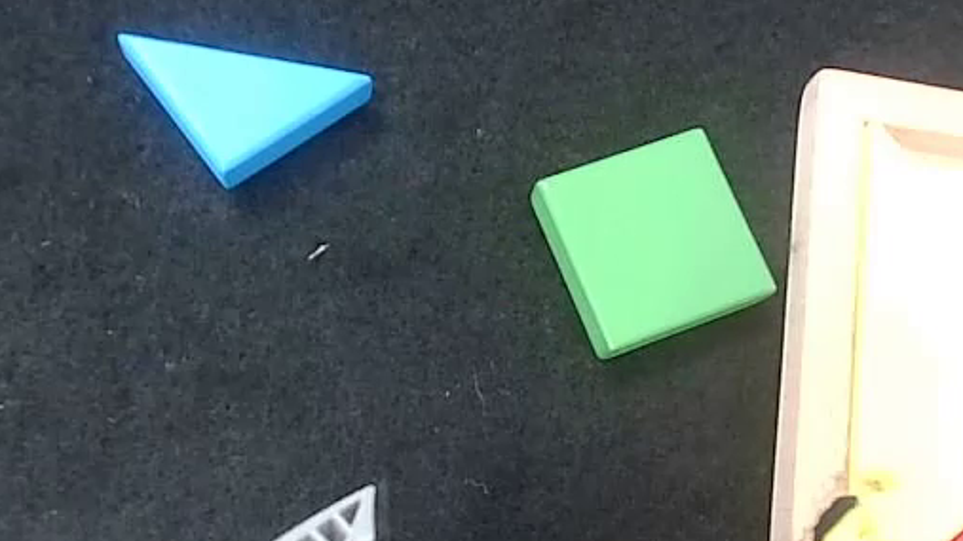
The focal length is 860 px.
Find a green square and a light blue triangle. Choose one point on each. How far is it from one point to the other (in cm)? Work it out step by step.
Green square: pixel (658, 240), depth ~ 16.1 cm
Light blue triangle: pixel (245, 99), depth ~ 16.2 cm
Difference in the image plane ~ 8.1 cm
Depth difference = 16.2 - 16.1 = 0.1 cm
Total distance = sqrt(difference in the image plane**2 + depth difference**2) = sqrt(8.1**2 + 0.1**2) = 8.1 cm
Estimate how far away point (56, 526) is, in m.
0.149
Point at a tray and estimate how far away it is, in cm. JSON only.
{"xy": [815, 369], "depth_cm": 16.1}
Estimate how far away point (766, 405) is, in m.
0.163
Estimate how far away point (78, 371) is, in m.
0.155
